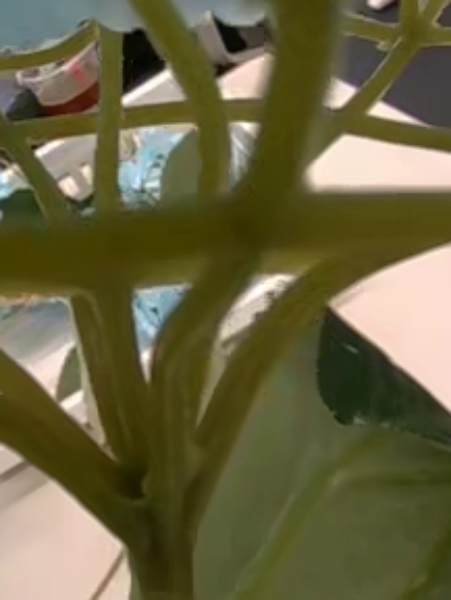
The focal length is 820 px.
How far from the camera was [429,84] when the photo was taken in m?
0.84

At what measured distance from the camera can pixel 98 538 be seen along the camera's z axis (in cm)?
57.3

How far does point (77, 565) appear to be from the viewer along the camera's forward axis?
0.56 metres

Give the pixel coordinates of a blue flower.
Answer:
[167,262]

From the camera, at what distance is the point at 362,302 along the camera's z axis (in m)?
0.64
